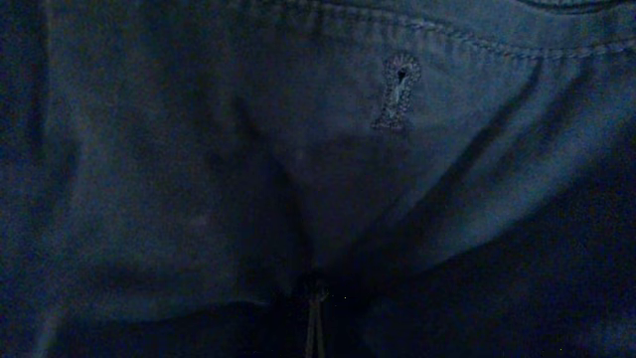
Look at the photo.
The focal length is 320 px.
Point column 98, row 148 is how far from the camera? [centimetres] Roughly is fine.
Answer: 13
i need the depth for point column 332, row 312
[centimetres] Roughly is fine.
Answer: 7
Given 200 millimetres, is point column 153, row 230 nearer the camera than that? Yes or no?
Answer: yes
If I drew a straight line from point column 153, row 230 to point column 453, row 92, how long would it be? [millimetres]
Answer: 130
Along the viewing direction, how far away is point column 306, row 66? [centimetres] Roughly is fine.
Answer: 13
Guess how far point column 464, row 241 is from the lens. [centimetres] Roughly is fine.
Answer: 13
